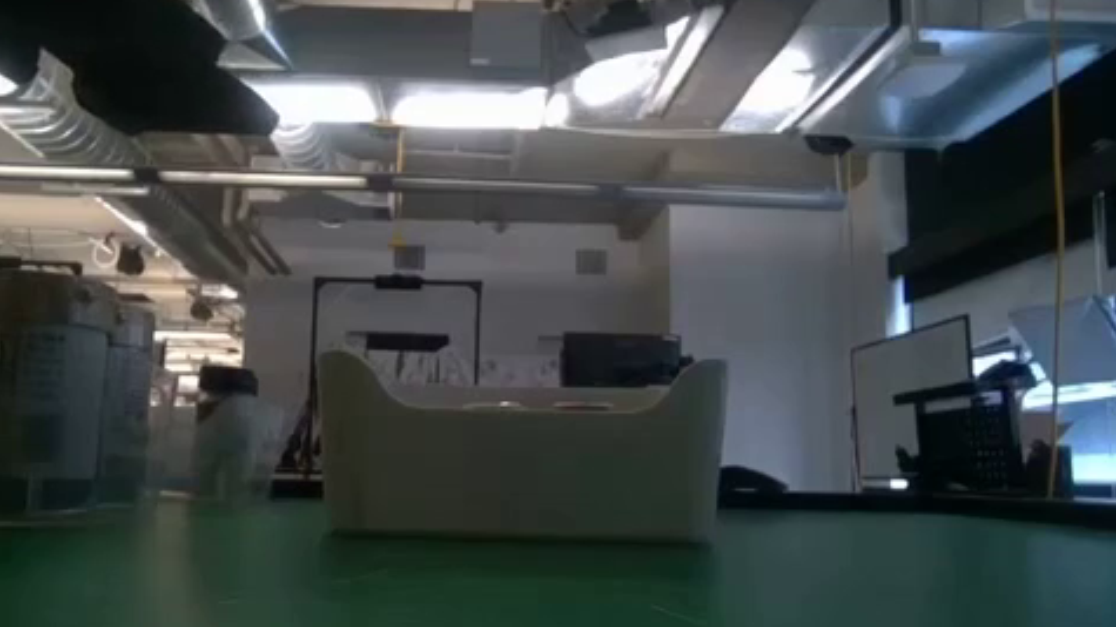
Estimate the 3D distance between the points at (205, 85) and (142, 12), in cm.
7.9
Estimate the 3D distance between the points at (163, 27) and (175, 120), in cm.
8.2
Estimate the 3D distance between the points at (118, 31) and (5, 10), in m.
0.031
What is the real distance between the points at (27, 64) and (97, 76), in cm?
2.8
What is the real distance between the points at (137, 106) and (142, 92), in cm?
0.6
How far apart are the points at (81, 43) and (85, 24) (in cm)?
0.6
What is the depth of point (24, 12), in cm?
23.3
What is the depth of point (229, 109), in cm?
31.8
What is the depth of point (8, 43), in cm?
29.2
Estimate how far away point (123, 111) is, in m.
0.324
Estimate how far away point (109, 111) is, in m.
0.325
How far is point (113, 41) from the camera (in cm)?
24.1
